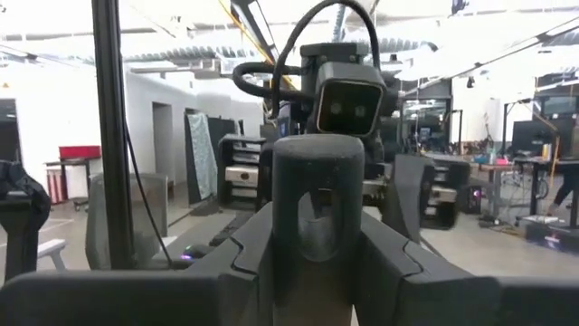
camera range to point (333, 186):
2.9 inches
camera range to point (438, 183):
8.9 inches
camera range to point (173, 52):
192.8 inches
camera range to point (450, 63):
203.4 inches
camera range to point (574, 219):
147.4 inches
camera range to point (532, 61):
197.1 inches
